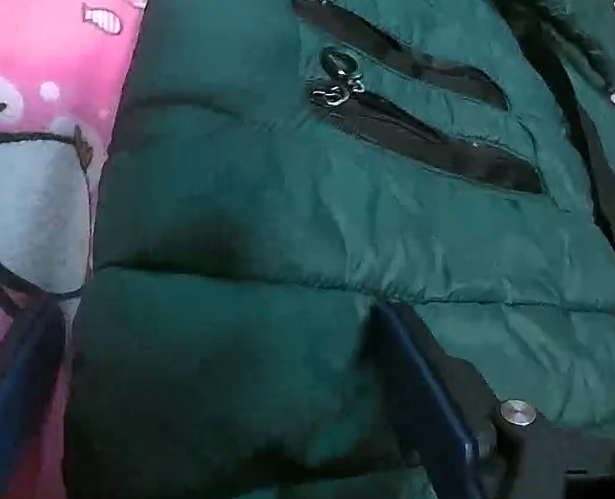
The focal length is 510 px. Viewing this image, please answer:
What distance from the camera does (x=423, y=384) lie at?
0.10 metres

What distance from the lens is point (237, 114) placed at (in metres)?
0.12

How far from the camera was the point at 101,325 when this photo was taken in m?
0.10

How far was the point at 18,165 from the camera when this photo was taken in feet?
0.35

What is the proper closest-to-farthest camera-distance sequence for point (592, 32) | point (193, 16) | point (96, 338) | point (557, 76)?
point (96, 338) < point (193, 16) < point (557, 76) < point (592, 32)

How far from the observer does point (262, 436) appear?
0.319 ft

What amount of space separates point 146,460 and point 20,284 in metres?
0.05

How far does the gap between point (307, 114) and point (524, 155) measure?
0.11 m

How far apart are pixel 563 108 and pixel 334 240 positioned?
0.636 ft

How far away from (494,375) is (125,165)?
0.11m

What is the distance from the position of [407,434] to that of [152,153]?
0.08 m

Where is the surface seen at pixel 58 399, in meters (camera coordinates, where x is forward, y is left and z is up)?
(0.096, 0.052, -0.034)

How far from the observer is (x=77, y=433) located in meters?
0.09

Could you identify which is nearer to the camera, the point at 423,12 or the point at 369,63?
the point at 369,63

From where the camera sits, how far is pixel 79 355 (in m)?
0.09

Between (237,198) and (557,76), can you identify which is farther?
(557,76)

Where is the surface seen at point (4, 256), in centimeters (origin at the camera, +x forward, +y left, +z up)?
(9.9, 6.7, -0.3)

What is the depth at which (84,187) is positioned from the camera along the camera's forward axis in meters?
0.12

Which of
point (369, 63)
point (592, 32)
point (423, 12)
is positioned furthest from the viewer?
point (592, 32)

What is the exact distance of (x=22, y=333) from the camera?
0.09 meters

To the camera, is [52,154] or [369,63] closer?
[52,154]

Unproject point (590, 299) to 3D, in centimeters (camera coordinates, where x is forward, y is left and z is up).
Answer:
(17.8, -11.3, -2.3)

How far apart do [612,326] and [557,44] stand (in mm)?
220
